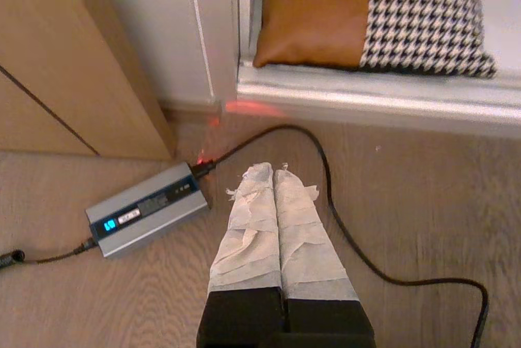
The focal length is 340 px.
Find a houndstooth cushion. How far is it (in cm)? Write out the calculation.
Location: (424, 32)
Edge pixels: (366, 32), (483, 38)
Span in pixels = √((483 - 366)² + (38 - 32)²) = 117 px
Real span ≈ 21.1 cm
Depth = focal length · real span / span in pixels = 340 · 21.1 / 117 = 61.3 cm
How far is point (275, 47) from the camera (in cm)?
60.1
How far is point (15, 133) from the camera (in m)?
0.610
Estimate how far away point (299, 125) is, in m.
0.727
